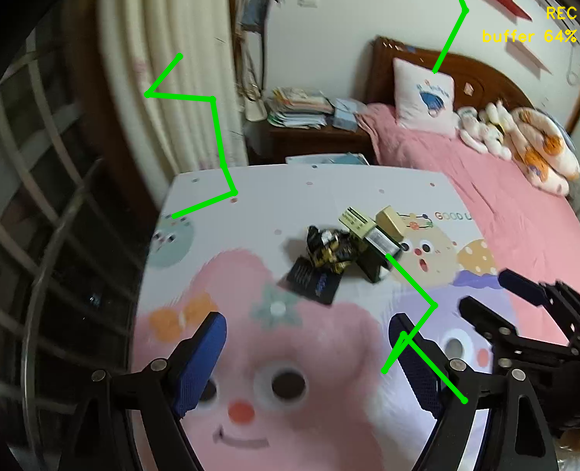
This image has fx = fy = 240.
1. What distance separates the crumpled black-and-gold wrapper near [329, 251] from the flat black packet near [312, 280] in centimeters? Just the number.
5.8
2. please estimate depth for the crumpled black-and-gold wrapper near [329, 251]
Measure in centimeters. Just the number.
31.6
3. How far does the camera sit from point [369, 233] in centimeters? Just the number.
30.7
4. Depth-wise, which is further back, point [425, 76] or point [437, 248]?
point [425, 76]
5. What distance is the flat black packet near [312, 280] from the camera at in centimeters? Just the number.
34.8
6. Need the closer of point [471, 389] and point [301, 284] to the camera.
point [471, 389]
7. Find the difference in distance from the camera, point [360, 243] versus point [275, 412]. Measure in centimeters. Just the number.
8.8
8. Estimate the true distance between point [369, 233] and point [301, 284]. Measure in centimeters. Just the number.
12.2
